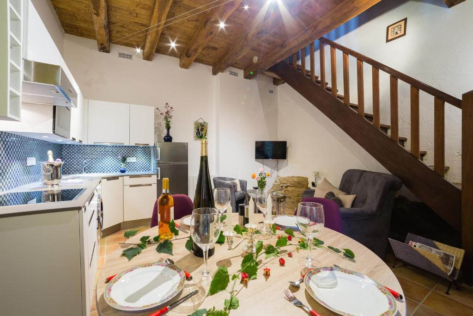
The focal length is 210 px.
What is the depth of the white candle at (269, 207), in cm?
112.3
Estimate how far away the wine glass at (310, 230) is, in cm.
84.6
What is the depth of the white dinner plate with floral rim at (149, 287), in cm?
64.3
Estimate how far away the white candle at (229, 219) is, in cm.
96.0
